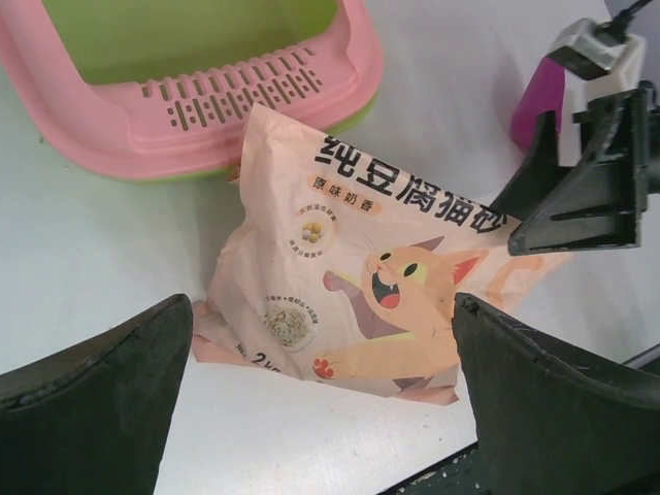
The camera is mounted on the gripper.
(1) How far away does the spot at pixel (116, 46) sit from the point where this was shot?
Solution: 0.401 metres
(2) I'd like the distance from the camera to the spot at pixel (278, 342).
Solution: 0.324 metres
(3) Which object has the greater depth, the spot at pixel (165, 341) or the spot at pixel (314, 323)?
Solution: The spot at pixel (314, 323)
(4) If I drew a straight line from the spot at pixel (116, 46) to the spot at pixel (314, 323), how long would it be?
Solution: 0.311 metres
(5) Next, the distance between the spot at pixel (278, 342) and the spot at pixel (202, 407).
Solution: 0.097 metres
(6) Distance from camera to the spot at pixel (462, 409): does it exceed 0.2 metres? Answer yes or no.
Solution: Yes
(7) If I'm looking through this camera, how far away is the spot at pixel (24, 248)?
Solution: 0.340 metres
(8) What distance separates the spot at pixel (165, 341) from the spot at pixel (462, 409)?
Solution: 0.390 metres
